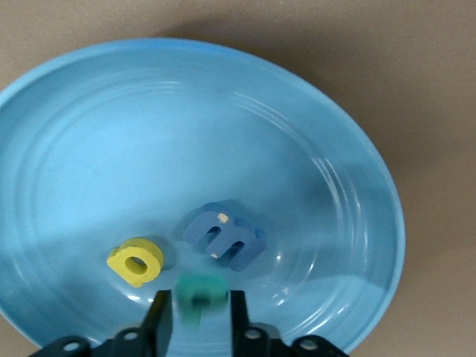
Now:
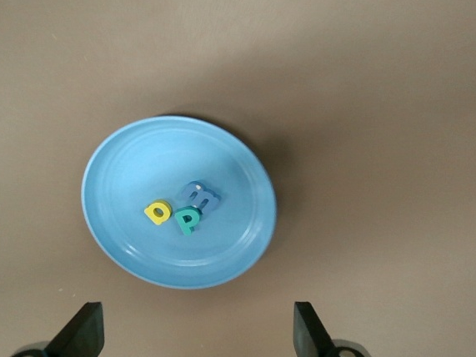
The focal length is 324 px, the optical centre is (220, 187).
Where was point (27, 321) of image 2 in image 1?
out of view
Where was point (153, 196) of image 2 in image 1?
[126, 231]
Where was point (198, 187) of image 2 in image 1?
[223, 217]
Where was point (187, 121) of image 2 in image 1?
[206, 56]
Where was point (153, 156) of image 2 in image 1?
[123, 147]
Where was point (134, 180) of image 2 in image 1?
[83, 199]
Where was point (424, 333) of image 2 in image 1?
out of view
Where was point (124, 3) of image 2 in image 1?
out of view
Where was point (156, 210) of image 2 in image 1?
[131, 261]
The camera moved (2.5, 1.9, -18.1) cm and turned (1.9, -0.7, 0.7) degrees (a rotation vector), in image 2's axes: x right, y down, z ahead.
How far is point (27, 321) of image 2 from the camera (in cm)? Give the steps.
Same point in image 1: out of view, so can't triangulate
Estimated depth ≈ 44.5 cm
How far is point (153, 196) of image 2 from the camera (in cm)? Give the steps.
Same point in image 1: (126, 231)
Lens distortion: small
Without the rotation = (126, 231) rotated by (-1.9, 0.7, -0.7) degrees = (130, 243)
Parallax in y = 243 - 196 = 47 px
Pixels from centre = 243 - 187 = 56 px
Depth = (focal length * move down - pixels from centre * move ahead) / parallax = (324 * 1.9 - 56 * (-18.1)) / 47 = (615.6 - (-1013.6)) / 47 = 1629.2 / 47 = 34.7 cm
